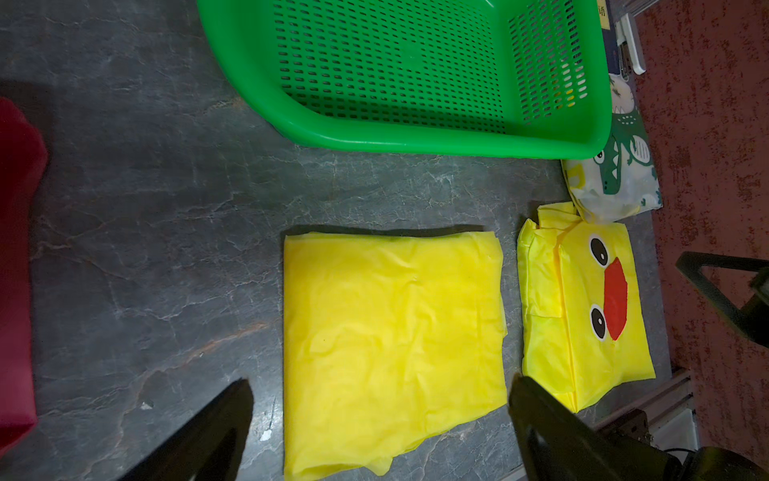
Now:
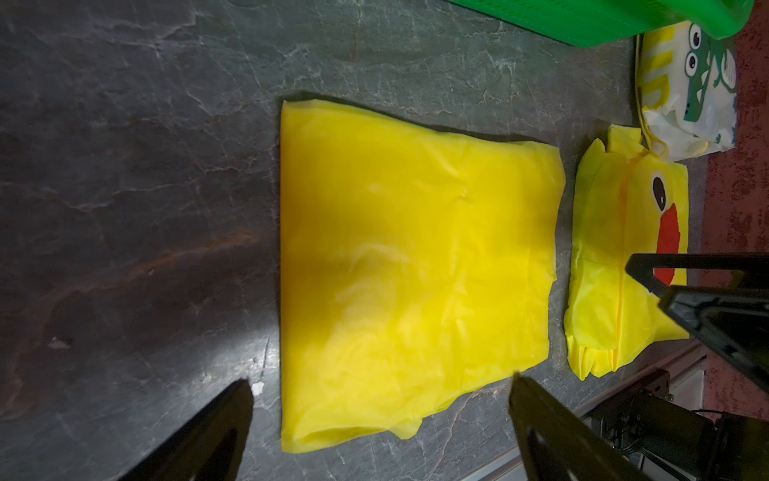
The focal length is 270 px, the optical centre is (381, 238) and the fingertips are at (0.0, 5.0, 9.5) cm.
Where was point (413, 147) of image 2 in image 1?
[373, 253]
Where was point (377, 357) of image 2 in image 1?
[353, 407]
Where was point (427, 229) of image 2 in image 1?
[387, 308]
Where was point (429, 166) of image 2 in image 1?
[386, 264]
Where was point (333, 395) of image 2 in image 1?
[321, 438]
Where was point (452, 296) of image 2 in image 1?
[411, 356]
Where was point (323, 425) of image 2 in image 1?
[314, 462]
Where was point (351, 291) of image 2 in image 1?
[332, 358]
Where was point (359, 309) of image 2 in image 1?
[338, 372]
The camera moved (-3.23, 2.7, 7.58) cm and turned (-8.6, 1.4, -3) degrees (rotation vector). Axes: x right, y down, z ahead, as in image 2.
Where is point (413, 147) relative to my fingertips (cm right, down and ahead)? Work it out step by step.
In image 1: (373, 253)
Lens distortion: small, but non-square pixels can throw off triangulation
Estimated depth ≈ 16.7 cm
Right of the camera ≈ 2.0 cm
Down from the camera ≈ -5.3 cm
Offset = (right, down, depth) - fingertips = (2.0, -5.3, 16.7) - (0.0, 5.0, 9.5) = (2.0, -10.3, 7.2) cm
Between the fingers? no
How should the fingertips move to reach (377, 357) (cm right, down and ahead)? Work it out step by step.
In image 1: (353, 407)
Lens distortion: small
Without the rotation = (353, 407) rotated by (8.6, -1.4, 3) degrees = (342, 354)
Parallax in x = 342 - 377 = -35 px
Pixels from centre = 342 - 381 = -39 px
Depth = (focal length · move right - pixels from centre · move ahead) / parallax = (270 · (-3.23) - (-39) · 7.58) / (-35) = (-872.1 - (-295.62)) / (-35) = -576.48 / (-35) = 16.5 cm
Right of the camera ≈ -0.3 cm
Down from the camera ≈ 6.8 cm
Offset = (right, down, depth) - fingertips = (-0.3, 6.8, 16.5) - (0.0, 5.0, 9.5) = (-0.3, 1.8, 7.0) cm
Between the fingers? no
